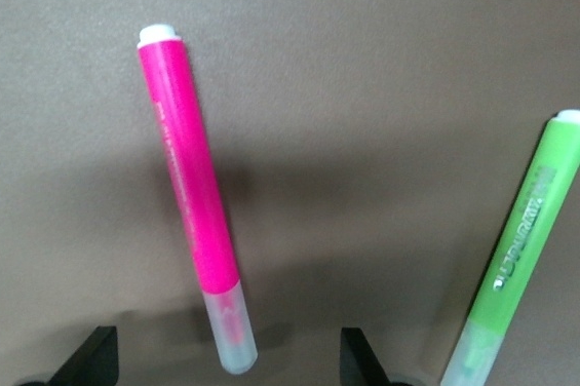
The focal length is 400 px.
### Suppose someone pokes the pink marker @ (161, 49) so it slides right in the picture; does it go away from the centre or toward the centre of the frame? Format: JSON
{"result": "toward the centre"}

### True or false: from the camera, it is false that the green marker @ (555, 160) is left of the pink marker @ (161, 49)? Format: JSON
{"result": "true"}

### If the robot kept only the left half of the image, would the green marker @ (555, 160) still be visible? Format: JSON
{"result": "no"}

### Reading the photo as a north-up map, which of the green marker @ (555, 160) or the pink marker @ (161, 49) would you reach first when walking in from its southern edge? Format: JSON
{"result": "the green marker"}

